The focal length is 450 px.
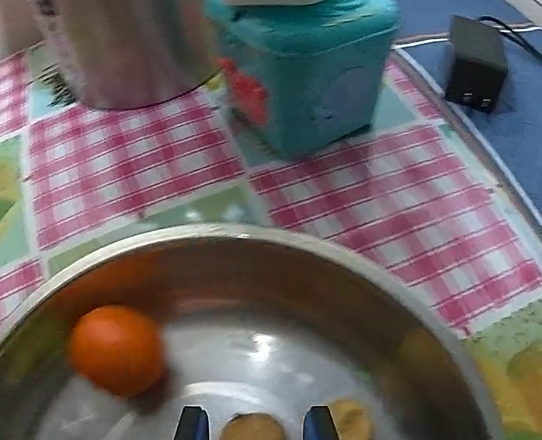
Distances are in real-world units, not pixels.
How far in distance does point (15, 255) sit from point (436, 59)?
0.322 metres

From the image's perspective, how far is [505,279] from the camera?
0.209m

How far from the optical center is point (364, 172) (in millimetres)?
250

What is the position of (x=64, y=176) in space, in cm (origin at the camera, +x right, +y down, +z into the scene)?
(-12.7, -3.1, 25.7)

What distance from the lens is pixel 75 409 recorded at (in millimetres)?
176

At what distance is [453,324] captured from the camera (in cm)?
19.6

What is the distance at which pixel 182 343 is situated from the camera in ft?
0.634

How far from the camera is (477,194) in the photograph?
24.0 centimetres

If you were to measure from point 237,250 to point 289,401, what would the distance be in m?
0.068

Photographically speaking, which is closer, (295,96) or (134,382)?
(134,382)

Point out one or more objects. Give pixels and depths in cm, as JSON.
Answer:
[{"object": "metal bowl", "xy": [463, 381], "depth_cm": 15.0}]

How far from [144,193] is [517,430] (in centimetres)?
22.9

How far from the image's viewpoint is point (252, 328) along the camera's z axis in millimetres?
194

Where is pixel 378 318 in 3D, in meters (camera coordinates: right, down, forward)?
(0.044, 0.039, 0.174)

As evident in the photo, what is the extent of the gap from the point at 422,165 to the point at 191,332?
0.161m

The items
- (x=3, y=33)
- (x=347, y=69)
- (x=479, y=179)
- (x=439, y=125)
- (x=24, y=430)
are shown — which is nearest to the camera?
(x=24, y=430)

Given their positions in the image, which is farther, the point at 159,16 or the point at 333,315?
the point at 159,16

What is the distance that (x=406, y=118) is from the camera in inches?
10.85
